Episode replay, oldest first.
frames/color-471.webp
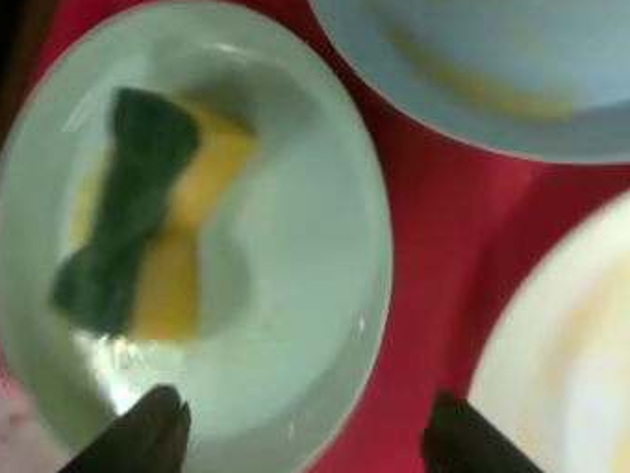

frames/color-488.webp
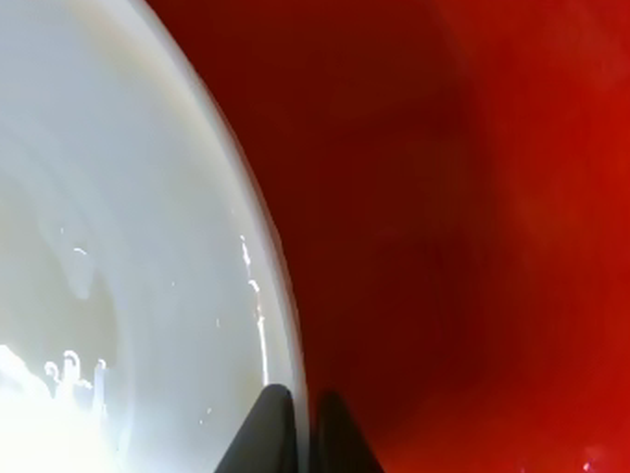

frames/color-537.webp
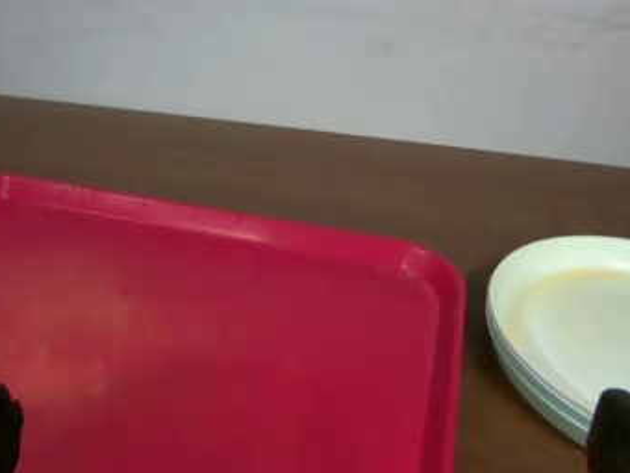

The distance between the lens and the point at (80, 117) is 25.4 inches.
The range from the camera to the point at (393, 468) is 11.5 inches.
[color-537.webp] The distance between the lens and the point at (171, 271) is 16.3 inches.
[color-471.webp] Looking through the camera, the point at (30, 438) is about 11.2 inches away.
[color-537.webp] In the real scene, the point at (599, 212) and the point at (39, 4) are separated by 23.6 inches, point to point.
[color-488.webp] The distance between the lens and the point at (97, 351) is 4.6 inches.
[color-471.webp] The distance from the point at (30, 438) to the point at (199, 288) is 4.8 inches.
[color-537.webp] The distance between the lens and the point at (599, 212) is 20.1 inches.
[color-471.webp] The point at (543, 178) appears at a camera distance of 7.3 inches.
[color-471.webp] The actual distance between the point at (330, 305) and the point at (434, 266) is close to 1.6 inches.
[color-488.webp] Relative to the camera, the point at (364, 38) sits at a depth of 3.7 inches.
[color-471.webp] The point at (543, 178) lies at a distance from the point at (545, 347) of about 2.0 inches.
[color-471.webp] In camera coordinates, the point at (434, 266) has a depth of 7.9 inches.
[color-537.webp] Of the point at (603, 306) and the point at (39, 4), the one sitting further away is the point at (39, 4).
